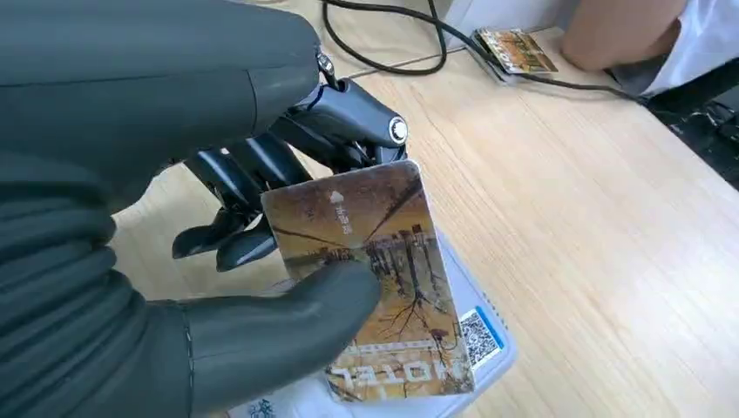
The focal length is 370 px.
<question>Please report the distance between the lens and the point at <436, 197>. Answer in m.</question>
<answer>0.260</answer>
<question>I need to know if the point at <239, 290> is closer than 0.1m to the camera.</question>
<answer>no</answer>
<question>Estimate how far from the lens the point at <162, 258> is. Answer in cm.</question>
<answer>19.5</answer>
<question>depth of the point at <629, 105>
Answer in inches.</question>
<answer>15.5</answer>
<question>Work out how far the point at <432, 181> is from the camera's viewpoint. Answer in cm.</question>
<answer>26.6</answer>
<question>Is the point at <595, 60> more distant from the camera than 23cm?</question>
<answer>yes</answer>
